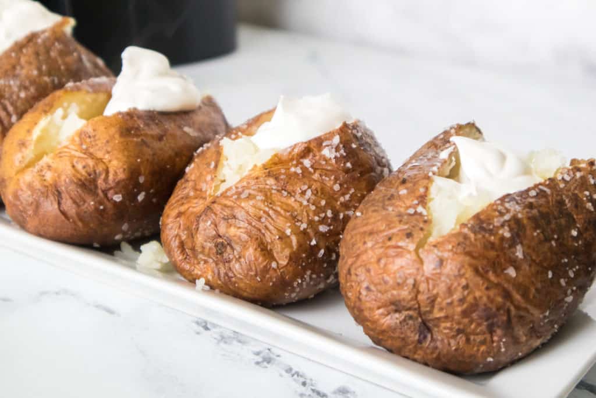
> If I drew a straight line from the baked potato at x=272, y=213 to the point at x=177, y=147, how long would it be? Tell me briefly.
Estimated: 75 millimetres.
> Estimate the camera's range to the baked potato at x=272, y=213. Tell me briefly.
Close to 501 millimetres.
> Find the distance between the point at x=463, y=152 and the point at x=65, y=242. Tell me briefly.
Straight line: 187 millimetres.
